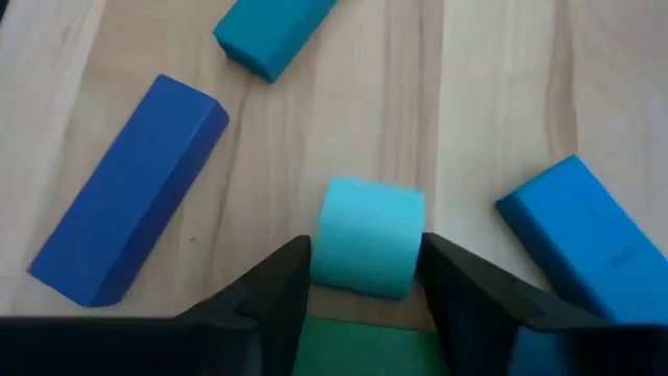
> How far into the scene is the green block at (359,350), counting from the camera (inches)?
It's 3.4 inches away.
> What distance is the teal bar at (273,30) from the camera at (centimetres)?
I'd say 10.8 centimetres.
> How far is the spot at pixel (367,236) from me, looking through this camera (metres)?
The spot at pixel (367,236) sits about 0.083 metres away.
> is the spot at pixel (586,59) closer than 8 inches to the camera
yes
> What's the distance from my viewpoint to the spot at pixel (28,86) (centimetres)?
Maybe 12.2 centimetres.
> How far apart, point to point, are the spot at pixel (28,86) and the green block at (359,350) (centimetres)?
approx 14.6 centimetres
